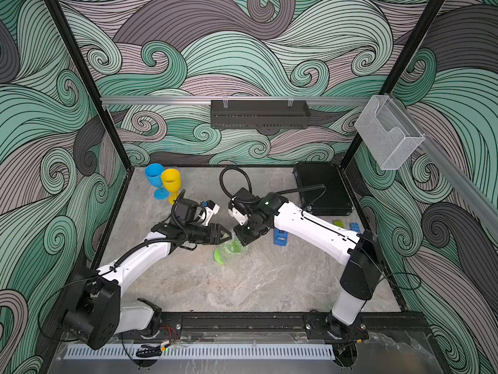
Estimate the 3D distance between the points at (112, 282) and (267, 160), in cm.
99.0
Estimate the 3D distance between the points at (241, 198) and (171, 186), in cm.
45.2
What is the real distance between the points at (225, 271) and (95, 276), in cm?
52.5
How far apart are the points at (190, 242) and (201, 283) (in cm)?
22.3
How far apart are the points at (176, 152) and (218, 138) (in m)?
0.246
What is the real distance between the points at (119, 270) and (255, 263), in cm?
56.4
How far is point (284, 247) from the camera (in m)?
0.935
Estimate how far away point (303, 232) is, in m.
0.526
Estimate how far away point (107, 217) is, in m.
1.075
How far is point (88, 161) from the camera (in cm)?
93.1
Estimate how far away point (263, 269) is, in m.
0.877
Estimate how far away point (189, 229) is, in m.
0.700
